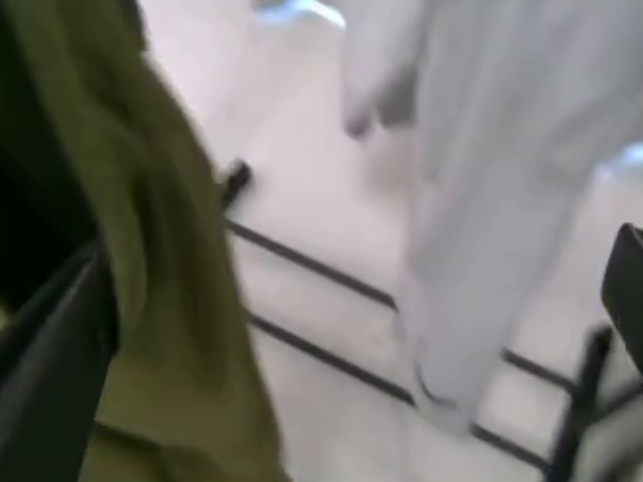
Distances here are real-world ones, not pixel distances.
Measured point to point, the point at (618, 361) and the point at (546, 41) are 0.908 m apart.
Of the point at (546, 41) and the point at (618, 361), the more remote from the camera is the point at (618, 361).
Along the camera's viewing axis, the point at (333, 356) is 1.078 m out.
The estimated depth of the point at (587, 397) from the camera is 1.024 m.
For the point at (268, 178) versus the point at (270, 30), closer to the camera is the point at (268, 178).
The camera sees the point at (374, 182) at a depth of 1.282 m.
